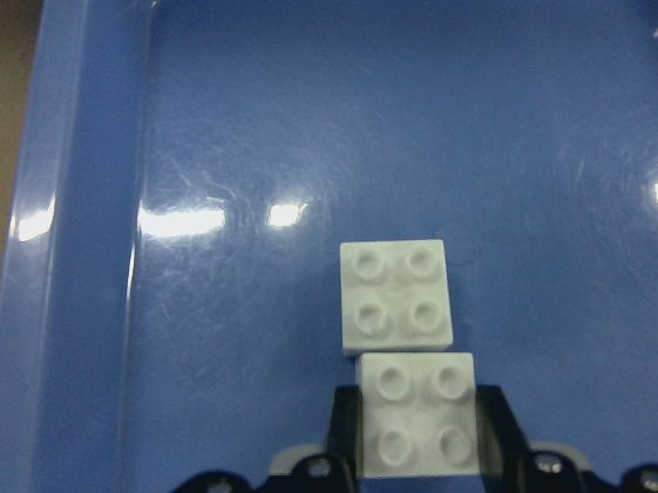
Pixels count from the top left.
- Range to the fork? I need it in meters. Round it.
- not in the image
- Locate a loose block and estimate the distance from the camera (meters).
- 397,309, 0.16 metres
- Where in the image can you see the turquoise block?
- not found
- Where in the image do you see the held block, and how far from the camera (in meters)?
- 419,413, 0.15 metres
